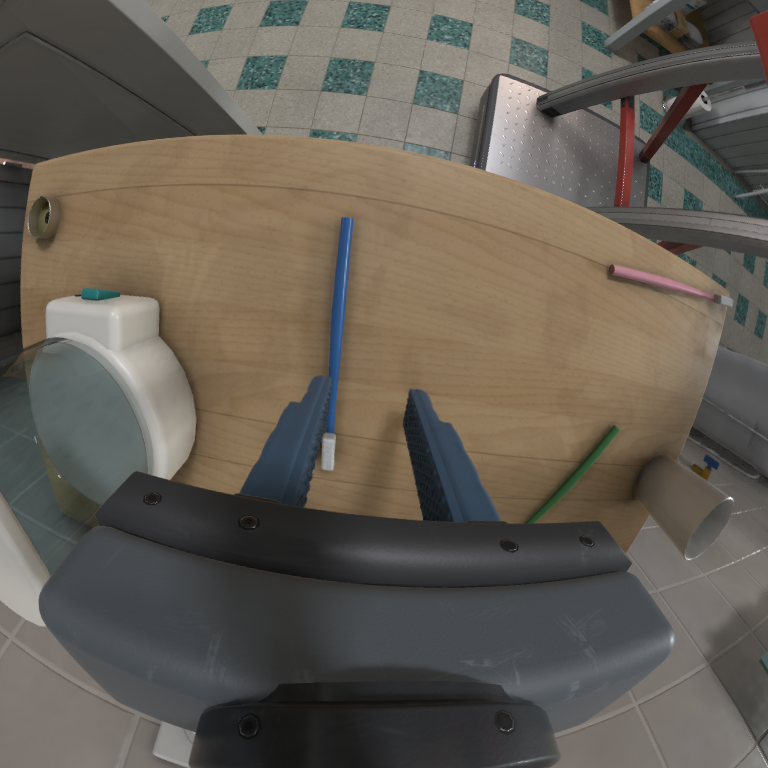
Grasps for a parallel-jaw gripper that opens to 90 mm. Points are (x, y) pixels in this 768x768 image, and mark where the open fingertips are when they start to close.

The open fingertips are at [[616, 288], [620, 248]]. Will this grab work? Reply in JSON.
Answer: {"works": false, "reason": "off_balance"}

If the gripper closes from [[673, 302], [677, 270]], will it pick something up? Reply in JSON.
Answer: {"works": true}

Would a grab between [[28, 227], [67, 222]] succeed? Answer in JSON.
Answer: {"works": true}

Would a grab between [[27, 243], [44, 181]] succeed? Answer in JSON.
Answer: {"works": false, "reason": "slips"}

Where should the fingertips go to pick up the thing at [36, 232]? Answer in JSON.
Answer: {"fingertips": [[42, 250], [54, 185]]}

